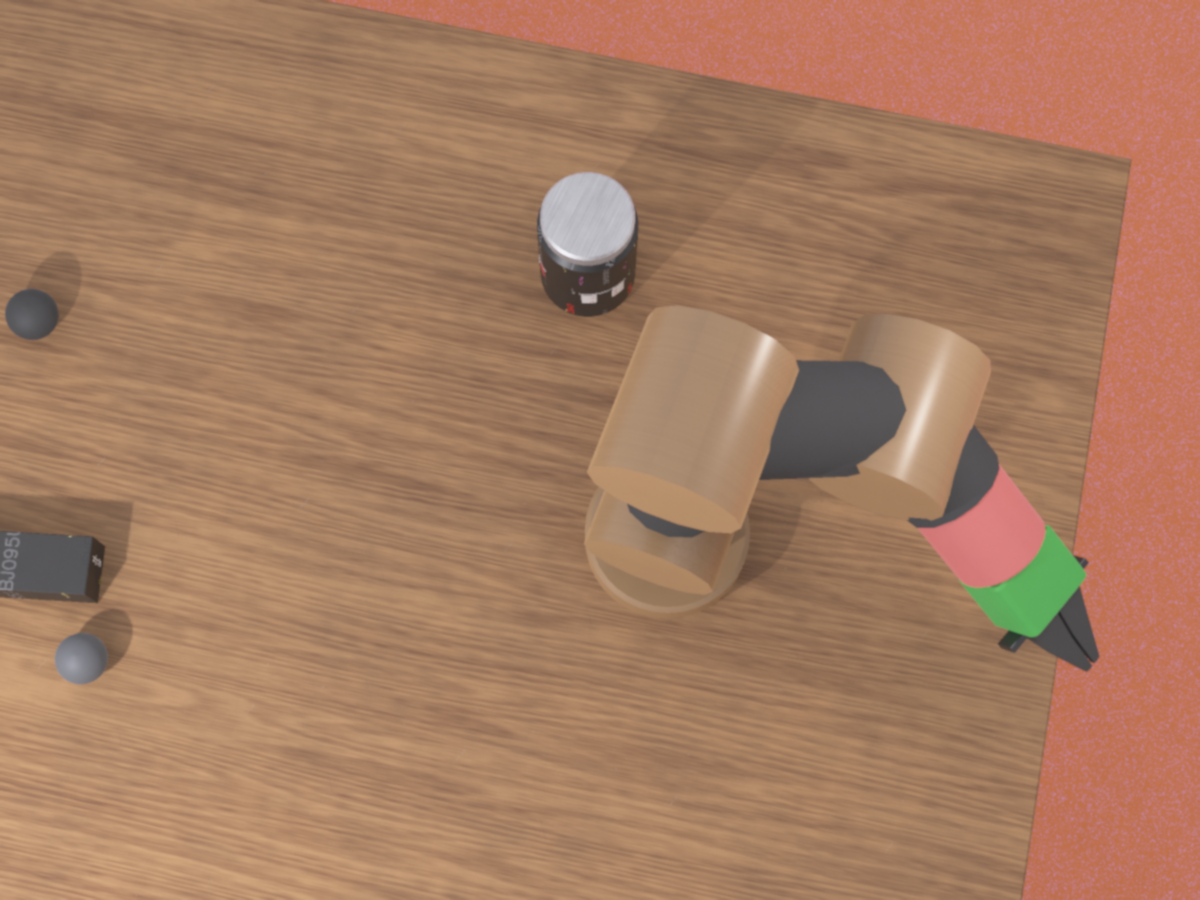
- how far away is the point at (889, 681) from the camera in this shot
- 1.4 m
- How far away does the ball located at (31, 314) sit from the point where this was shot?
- 1.5 m
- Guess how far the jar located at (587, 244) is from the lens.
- 1.4 m
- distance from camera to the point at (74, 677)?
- 1.4 m
